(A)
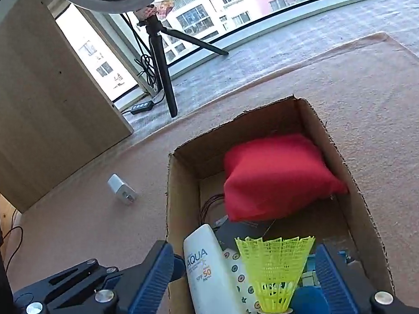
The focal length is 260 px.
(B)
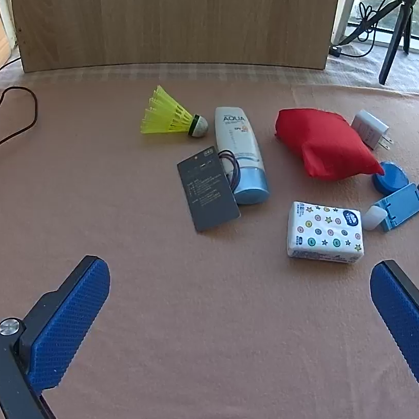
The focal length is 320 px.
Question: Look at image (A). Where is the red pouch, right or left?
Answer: right

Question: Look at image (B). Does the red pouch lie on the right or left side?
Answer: right

